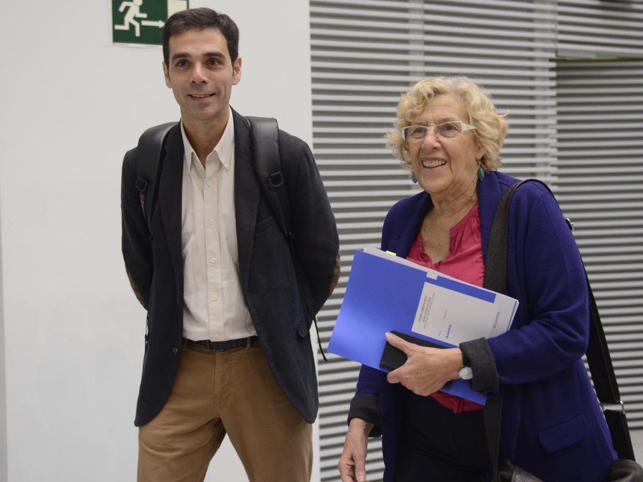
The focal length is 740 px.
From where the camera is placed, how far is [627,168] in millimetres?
6359

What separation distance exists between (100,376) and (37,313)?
450 mm

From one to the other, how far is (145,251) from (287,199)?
0.56m

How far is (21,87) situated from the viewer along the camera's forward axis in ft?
11.6

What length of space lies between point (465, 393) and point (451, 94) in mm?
856

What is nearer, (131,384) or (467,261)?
(467,261)

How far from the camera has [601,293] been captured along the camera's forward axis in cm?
625

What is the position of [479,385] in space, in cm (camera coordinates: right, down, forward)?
(41, 37, 188)

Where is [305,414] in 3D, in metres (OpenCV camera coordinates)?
(-0.05, 0.57, 2.42)

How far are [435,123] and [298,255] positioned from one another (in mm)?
722

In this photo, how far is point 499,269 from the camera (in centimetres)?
195

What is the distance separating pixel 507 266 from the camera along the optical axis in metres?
1.95

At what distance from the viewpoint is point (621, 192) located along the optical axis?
21.3 ft

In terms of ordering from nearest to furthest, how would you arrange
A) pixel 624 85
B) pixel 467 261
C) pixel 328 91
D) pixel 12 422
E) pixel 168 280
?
pixel 467 261
pixel 168 280
pixel 12 422
pixel 328 91
pixel 624 85

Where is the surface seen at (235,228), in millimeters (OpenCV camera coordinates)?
(-283, -41, 2422)

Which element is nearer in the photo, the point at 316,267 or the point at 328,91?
the point at 316,267

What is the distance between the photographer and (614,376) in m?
2.11

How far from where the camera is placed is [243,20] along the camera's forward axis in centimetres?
395

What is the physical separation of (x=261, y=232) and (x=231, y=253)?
120mm

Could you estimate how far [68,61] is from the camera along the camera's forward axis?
3632 millimetres

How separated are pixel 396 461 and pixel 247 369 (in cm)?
57

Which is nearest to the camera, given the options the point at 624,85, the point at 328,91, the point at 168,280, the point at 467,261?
the point at 467,261
